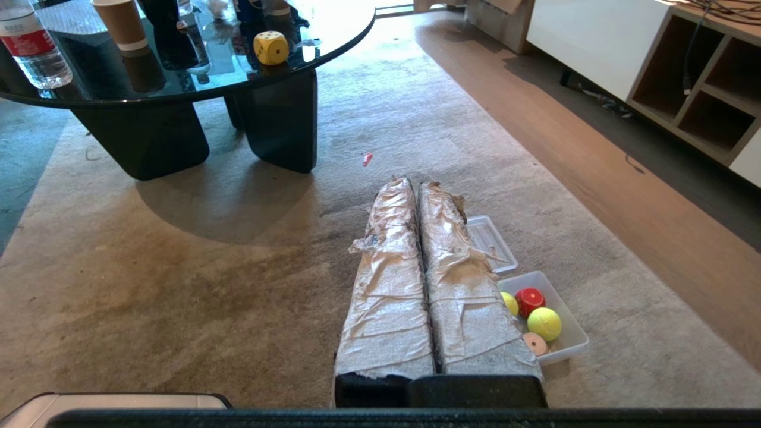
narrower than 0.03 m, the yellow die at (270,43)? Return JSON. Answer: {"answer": false}
